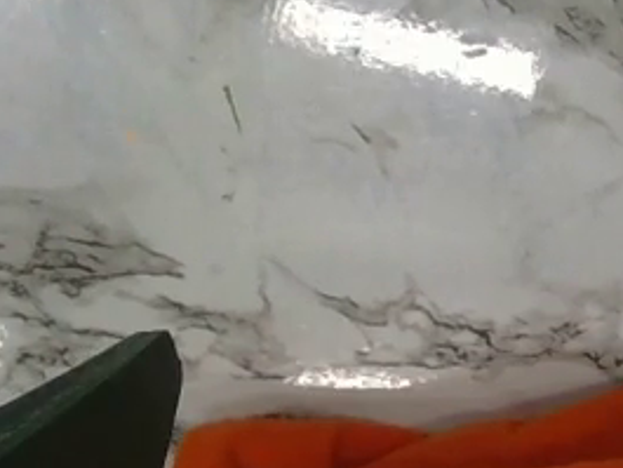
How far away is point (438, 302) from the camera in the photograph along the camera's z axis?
11.01 inches

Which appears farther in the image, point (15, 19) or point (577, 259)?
point (577, 259)

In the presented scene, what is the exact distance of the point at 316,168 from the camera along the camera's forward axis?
271 millimetres

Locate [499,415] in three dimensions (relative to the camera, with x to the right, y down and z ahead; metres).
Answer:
(0.059, 0.057, 0.287)

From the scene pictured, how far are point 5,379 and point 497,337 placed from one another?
0.14 meters

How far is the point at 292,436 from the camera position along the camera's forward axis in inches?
10.42

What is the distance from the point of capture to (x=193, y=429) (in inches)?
10.48

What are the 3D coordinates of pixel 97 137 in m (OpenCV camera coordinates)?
(-0.057, -0.026, 0.266)

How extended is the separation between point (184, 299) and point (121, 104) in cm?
5.7

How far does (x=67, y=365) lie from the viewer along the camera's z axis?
27.4 cm

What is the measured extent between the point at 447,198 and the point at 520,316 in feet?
0.14

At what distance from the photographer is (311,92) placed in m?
0.27

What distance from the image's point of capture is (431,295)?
0.28 meters

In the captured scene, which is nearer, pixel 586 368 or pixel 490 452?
pixel 490 452

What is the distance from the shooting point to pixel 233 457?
0.26 metres

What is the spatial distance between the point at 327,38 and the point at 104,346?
0.11 metres

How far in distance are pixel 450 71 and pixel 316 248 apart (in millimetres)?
65

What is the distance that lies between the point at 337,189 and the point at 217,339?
0.183ft

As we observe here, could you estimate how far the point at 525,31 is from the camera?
0.27 metres

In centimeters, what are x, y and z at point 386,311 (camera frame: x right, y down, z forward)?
(2.3, 2.3, 27.9)
